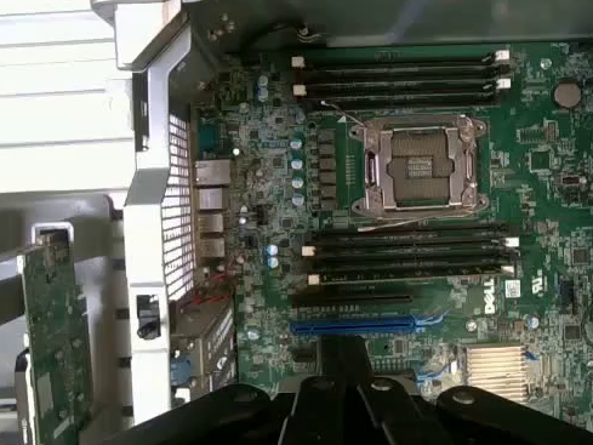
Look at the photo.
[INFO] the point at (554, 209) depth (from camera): 0.354 meters.
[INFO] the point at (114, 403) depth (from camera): 0.388 meters.
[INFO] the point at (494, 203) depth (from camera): 0.354 meters.
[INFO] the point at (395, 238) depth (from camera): 0.354 meters.
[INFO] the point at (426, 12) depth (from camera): 0.286 meters.
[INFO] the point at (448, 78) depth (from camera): 0.347 meters.
